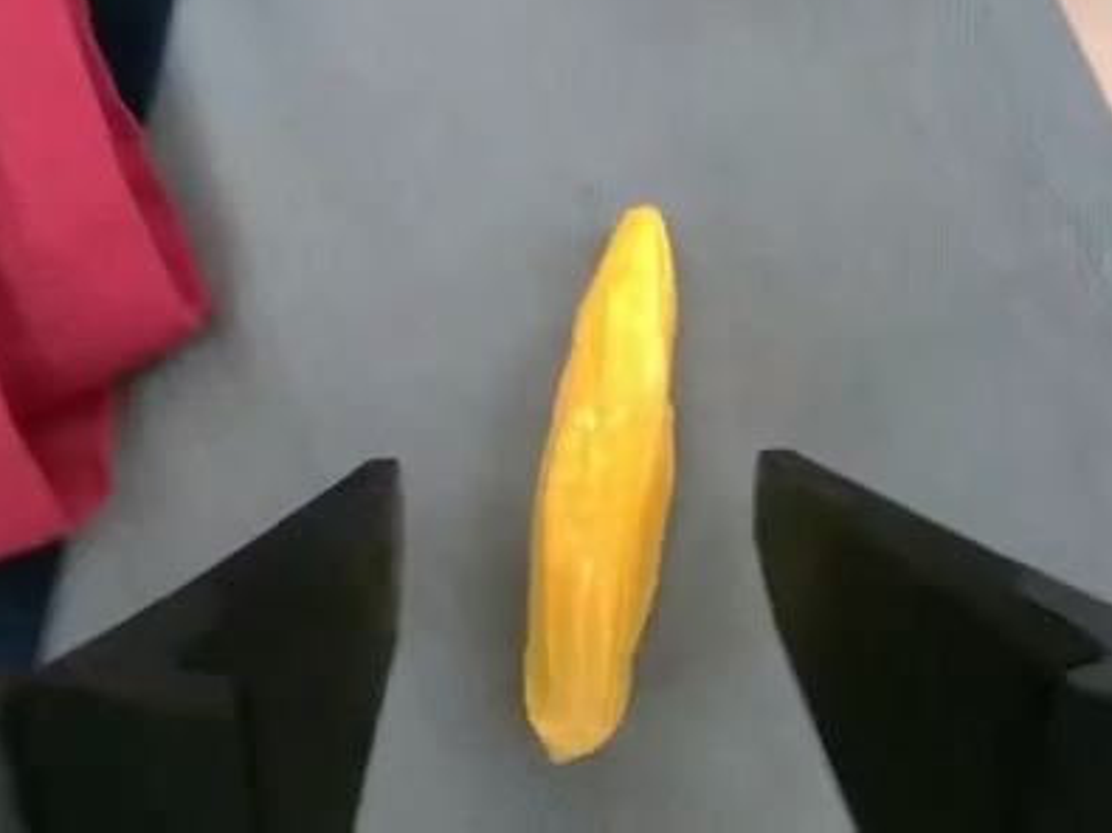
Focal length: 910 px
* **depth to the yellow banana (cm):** 11
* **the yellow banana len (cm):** 7
